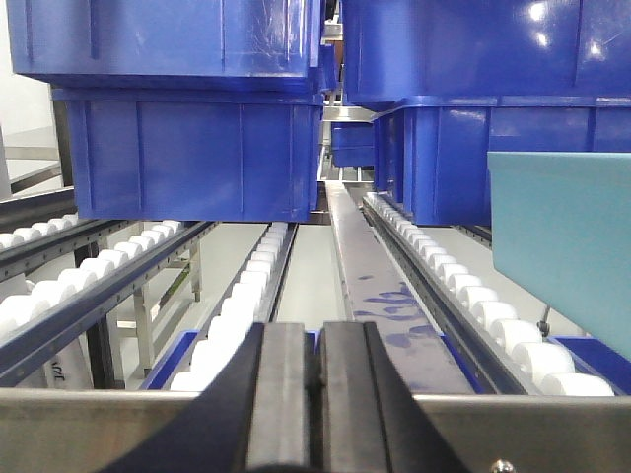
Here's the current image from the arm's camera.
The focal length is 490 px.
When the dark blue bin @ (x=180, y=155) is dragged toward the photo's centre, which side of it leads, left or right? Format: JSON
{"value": "right"}
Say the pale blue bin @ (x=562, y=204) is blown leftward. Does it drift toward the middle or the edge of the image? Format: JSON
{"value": "the middle"}
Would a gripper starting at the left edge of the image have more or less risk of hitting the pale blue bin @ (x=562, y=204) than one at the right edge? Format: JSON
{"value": "less"}
